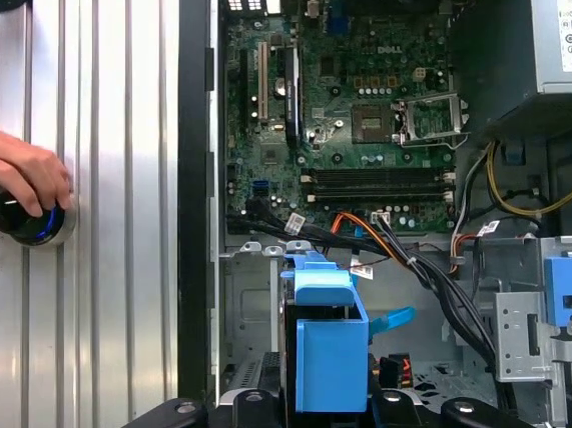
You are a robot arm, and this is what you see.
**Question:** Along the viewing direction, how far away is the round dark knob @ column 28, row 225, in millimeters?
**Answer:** The depth is 404 mm.

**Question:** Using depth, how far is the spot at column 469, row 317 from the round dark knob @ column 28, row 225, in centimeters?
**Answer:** Just about 42.8 cm.

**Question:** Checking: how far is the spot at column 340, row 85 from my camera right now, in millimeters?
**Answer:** Estimated at 436 mm.

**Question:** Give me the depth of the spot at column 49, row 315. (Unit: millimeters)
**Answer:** Roughly 442 mm.

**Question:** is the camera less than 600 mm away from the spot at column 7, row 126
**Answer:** yes

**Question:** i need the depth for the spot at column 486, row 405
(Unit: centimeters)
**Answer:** I'd say 10.8 cm.

